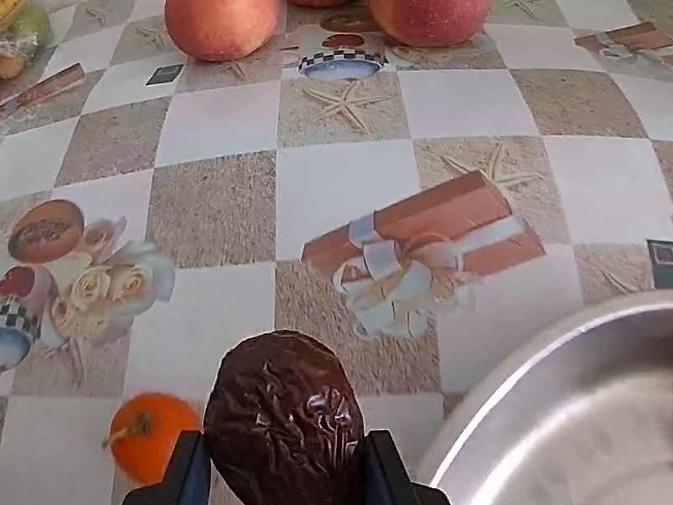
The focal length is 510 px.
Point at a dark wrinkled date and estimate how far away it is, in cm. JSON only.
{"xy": [283, 427], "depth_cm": 10.2}
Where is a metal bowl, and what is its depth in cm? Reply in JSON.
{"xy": [585, 454], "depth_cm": 16.8}
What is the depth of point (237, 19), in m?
0.269
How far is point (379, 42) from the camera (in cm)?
28.9
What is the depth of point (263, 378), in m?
0.106
